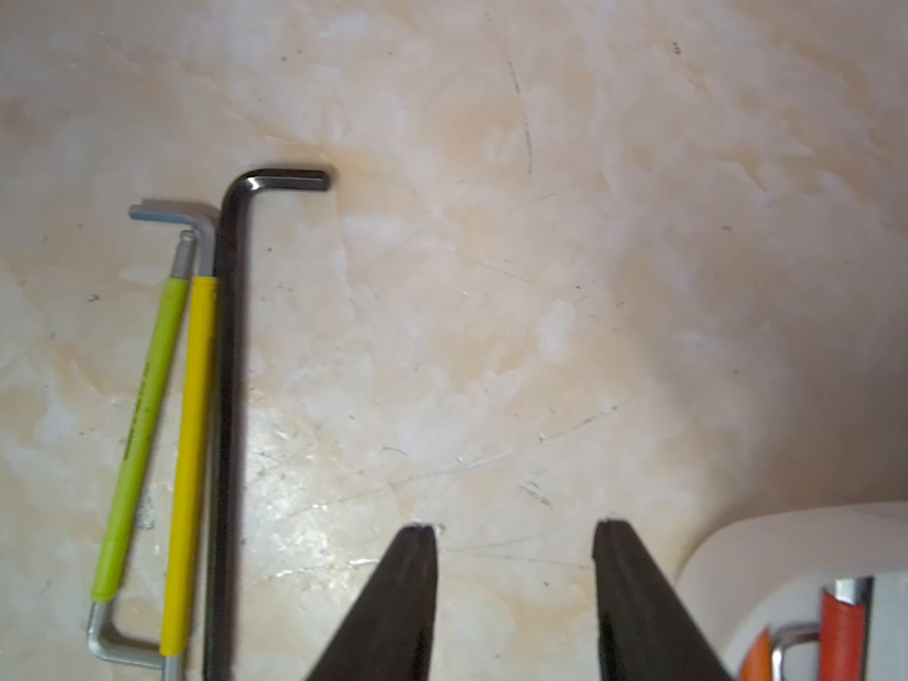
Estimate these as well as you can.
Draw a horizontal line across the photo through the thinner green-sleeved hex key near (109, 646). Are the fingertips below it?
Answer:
no
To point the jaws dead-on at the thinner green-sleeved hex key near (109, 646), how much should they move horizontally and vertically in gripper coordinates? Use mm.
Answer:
164 mm left; 125 mm down
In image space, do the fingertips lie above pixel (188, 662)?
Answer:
yes
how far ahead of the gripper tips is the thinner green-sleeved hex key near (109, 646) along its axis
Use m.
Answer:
0.057 m
